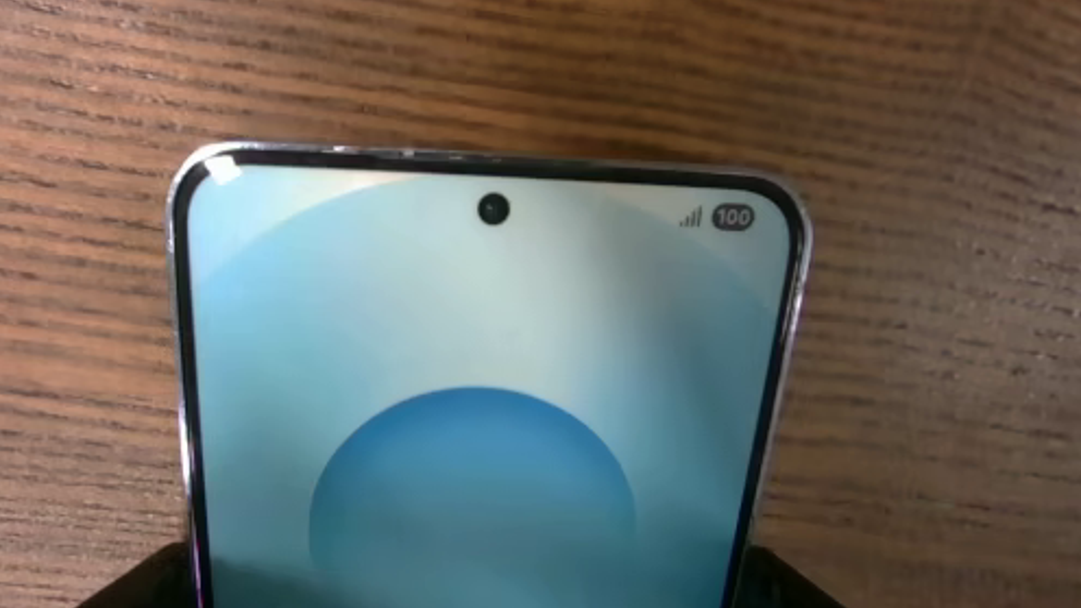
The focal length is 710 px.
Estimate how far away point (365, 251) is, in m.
0.075
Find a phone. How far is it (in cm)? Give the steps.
Position in the image: (482, 330)
Endpoints: (181, 434), (770, 434)
Size in pixels = 770 − 181 = 589 px
Actual size ≈ 6.9 cm
Depth = focal length × actual size / size in pixels = 710 × 6.9 / 589 = 8.3 cm
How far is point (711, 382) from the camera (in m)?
0.080
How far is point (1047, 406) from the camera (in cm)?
9.6
